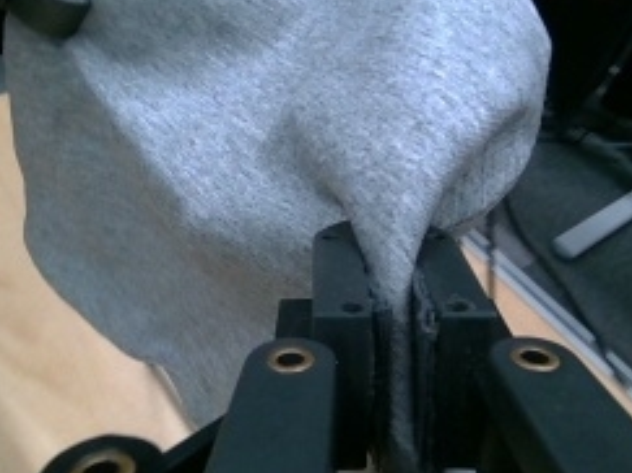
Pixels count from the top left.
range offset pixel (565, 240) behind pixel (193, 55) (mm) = 1287
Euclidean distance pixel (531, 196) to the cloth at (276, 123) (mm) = 1577
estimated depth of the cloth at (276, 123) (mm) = 150
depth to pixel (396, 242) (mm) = 91
